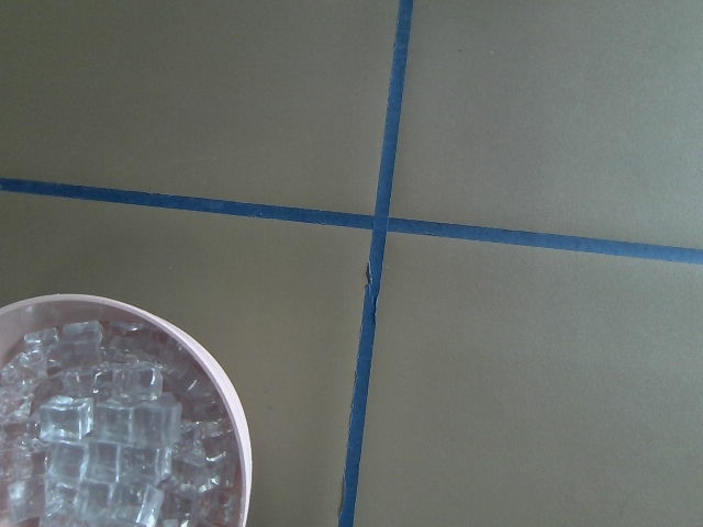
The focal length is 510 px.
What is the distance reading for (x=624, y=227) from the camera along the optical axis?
1.176ft

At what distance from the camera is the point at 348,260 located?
368 millimetres

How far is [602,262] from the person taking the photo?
35.8 centimetres

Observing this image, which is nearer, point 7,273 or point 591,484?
point 591,484

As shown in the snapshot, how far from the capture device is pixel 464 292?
36.2 cm

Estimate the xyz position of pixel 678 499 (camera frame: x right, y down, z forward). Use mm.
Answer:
(223, 162, 345)

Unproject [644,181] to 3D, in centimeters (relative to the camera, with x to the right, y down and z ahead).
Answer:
(20.7, -5.7, 36.0)

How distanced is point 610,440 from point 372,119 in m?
0.282

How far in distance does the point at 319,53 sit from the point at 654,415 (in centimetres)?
35.2

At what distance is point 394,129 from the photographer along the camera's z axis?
0.372 meters

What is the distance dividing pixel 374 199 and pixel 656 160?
0.663 ft

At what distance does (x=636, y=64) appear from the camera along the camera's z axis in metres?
0.365

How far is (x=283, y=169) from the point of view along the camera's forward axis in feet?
1.230

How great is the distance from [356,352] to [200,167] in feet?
0.588

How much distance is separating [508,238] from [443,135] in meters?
0.088

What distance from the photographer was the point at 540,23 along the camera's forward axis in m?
0.370

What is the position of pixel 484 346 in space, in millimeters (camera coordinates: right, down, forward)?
(93, 60, 359)

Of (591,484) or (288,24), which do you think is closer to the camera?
(591,484)

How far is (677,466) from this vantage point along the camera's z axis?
0.347 meters

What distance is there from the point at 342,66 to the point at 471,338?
22.1 cm

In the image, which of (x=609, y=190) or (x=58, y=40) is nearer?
(x=609, y=190)
